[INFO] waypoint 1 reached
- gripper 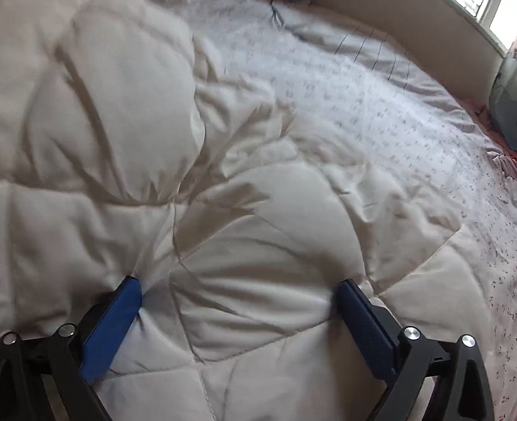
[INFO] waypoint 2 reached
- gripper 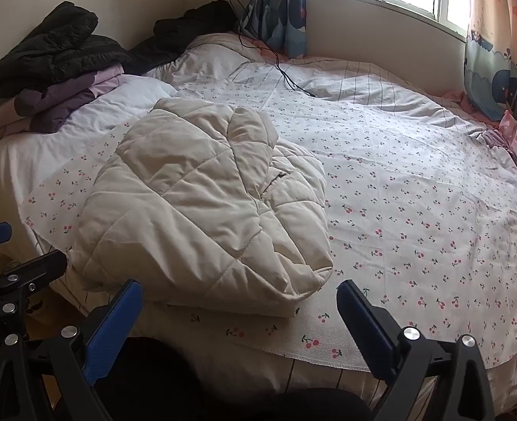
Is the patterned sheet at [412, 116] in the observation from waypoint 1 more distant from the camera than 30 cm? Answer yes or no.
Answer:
Yes.
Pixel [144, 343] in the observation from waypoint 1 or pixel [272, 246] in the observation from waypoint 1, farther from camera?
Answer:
Pixel [272, 246] in the observation from waypoint 1.
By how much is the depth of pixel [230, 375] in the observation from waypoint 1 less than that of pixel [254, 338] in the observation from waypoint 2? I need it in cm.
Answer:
13 cm.
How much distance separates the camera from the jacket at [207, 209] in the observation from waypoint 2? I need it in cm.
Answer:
21 cm.
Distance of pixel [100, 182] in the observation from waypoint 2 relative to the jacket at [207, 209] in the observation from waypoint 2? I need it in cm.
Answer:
14 cm.
